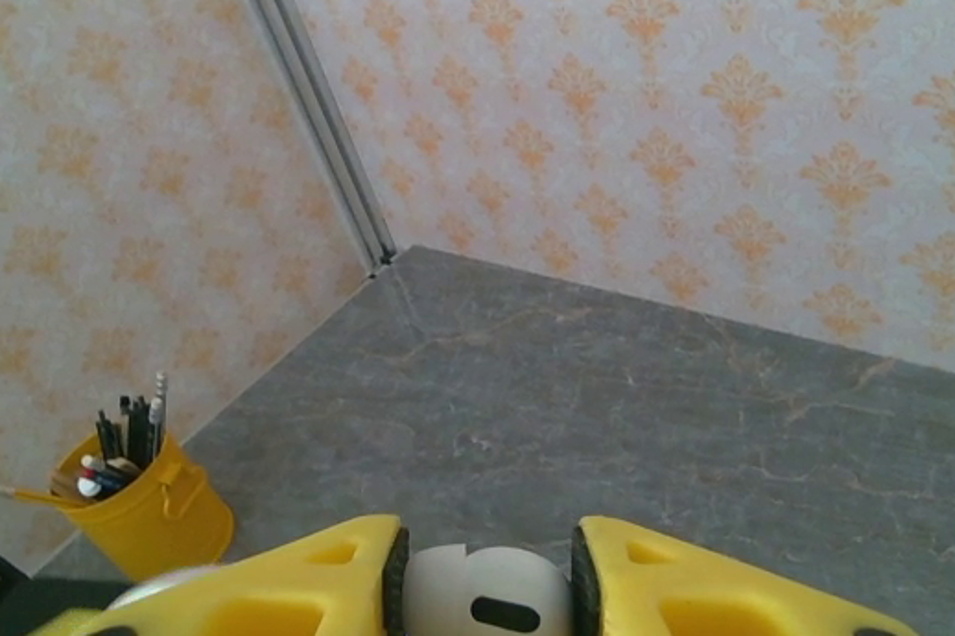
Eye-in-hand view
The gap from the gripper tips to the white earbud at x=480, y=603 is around 0.009 m.
